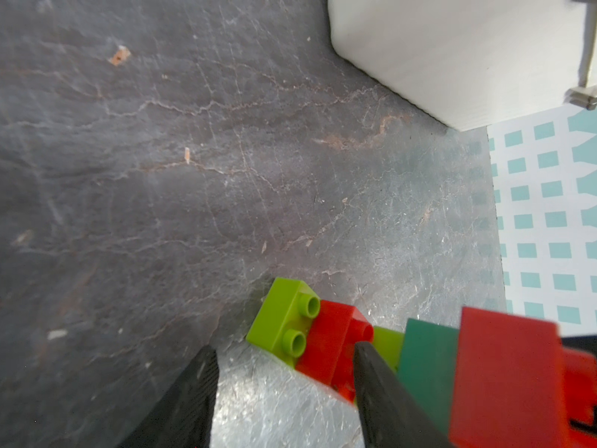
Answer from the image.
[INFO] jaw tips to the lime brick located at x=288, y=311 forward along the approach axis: 0.7 in
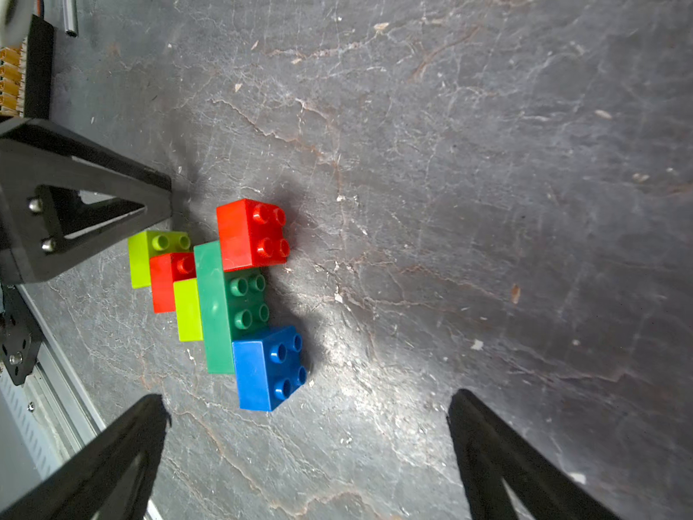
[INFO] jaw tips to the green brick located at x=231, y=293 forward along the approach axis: 2.5 in
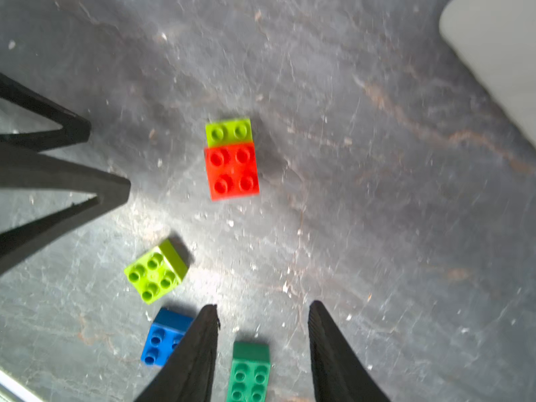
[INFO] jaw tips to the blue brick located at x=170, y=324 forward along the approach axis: 2.2 in
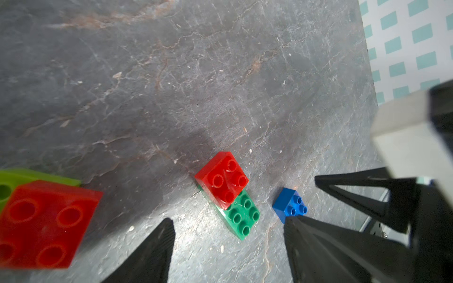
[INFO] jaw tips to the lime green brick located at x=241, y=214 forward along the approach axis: 1.7 in
